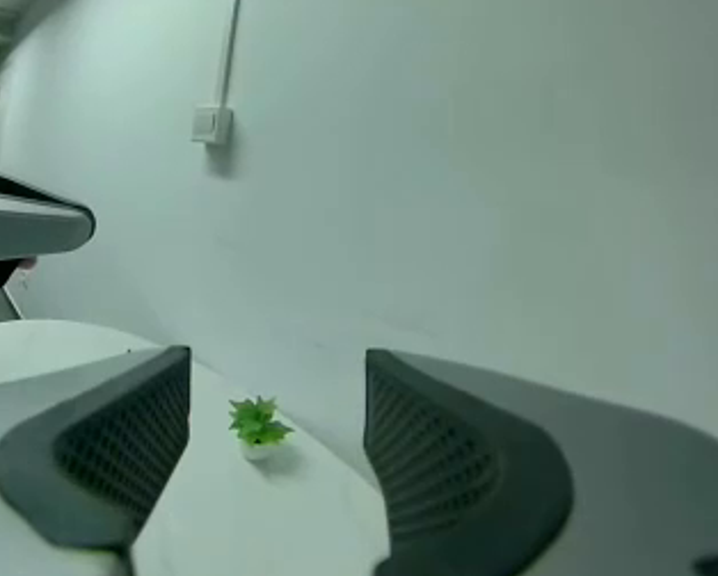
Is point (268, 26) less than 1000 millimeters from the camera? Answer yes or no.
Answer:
Yes
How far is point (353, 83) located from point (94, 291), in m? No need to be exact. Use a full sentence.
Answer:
The real-world distance between point (353, 83) and point (94, 291) is approximately 1.16 meters.
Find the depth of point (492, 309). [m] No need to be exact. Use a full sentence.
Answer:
The camera is separated from point (492, 309) by 0.53 meters.
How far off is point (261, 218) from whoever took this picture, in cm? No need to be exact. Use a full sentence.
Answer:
The range from the camera to point (261, 218) is 67 centimeters.
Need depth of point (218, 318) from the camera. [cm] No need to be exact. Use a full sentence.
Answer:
Point (218, 318) appears at a camera distance of 78 centimeters.
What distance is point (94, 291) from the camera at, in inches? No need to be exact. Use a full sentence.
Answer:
Point (94, 291) has a depth from the camera of 42 inches.
